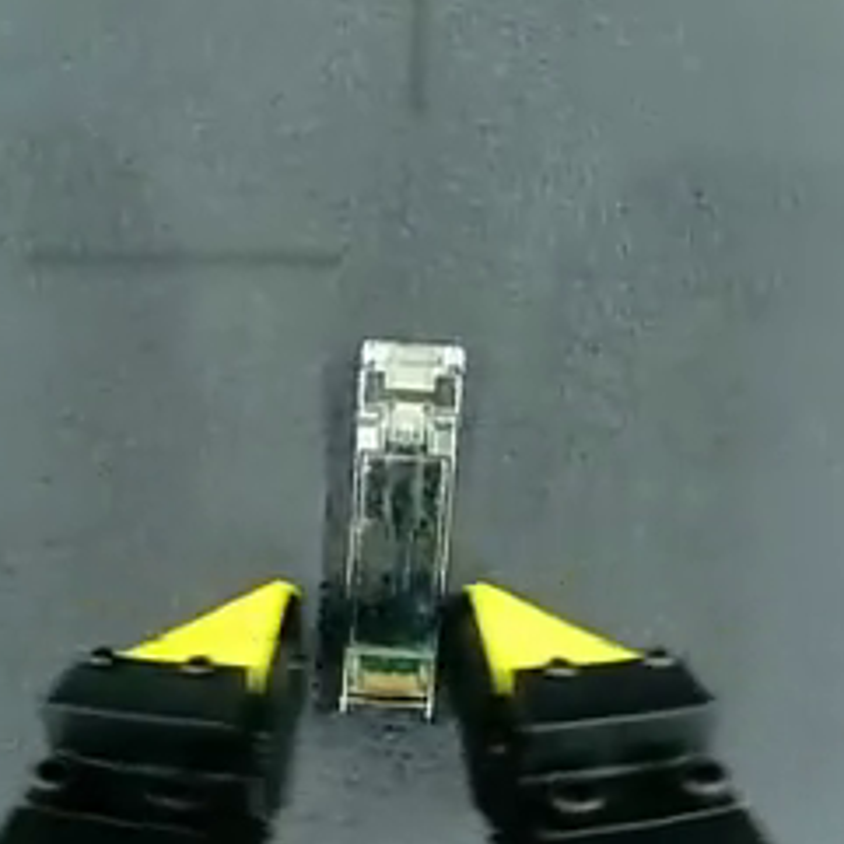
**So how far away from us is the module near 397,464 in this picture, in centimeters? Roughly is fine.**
11 centimeters

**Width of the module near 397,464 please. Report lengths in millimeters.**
16 millimeters

